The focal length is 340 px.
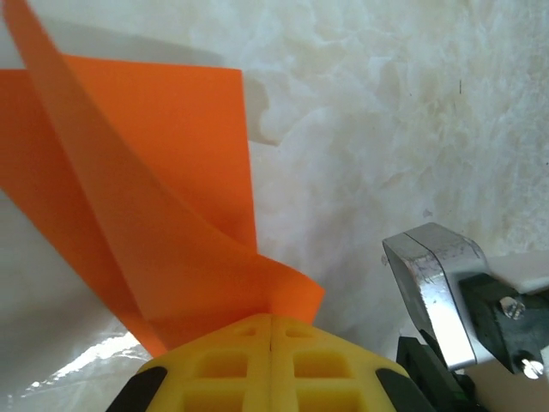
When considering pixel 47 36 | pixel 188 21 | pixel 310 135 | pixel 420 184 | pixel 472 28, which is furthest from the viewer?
pixel 472 28

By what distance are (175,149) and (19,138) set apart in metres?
0.041

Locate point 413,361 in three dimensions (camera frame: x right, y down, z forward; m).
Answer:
(0.060, 0.064, 0.139)

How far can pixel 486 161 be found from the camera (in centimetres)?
28.5

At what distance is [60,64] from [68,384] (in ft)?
0.292

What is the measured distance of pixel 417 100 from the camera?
20.3cm

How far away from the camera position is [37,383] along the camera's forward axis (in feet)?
0.302

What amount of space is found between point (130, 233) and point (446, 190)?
221 millimetres

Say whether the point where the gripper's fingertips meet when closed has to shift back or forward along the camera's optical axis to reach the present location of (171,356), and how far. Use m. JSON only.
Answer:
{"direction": "back", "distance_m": 0.025}

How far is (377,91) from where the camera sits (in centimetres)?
17.7

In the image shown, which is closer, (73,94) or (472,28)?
(73,94)

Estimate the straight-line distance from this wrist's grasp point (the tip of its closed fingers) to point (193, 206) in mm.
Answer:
49

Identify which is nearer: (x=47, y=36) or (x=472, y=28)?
(x=47, y=36)

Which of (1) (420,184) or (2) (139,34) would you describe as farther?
(1) (420,184)

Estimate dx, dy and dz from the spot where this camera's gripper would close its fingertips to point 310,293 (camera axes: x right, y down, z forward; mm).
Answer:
(12, -8, 13)

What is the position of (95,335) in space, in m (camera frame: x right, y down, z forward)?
(-0.052, 0.038, 0.100)

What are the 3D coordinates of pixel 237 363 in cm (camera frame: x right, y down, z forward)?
(-0.7, 3.3, 7.2)

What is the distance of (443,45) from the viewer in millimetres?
218

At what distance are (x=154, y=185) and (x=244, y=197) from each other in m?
0.037

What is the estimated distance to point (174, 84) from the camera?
105 millimetres

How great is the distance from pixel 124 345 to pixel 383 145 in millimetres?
156

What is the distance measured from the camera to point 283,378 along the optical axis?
6.1cm

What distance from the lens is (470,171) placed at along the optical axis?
26.6 centimetres

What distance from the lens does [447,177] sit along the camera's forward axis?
0.786 ft

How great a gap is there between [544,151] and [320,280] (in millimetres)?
402

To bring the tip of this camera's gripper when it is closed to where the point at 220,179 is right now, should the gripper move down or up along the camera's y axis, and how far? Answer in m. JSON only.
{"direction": "up", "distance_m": 0.045}

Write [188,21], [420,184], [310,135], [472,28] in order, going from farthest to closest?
1. [472,28]
2. [420,184]
3. [310,135]
4. [188,21]
